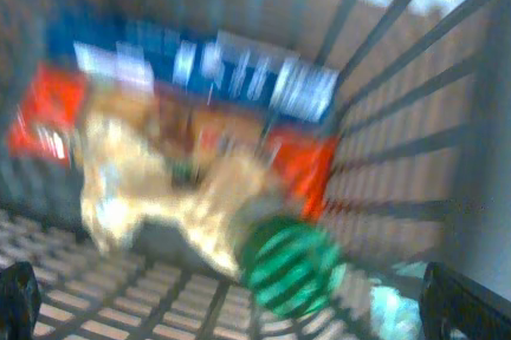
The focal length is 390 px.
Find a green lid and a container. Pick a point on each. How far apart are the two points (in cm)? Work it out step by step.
Green lid: at (291, 266), depth ~ 26.6 cm
Container: at (407, 7), depth ~ 23.5 cm
Offset across the image ~ 18.2 cm
Depth offset = 26.6 - 23.5 = 3.1 cm
Straight-line distance = sqrt(offset across the image**2 + depth offset**2) = sqrt(18.2**2 + 3.1**2) = 18.5 cm
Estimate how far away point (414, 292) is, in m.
0.183
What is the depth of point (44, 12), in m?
0.378
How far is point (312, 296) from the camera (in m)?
0.265
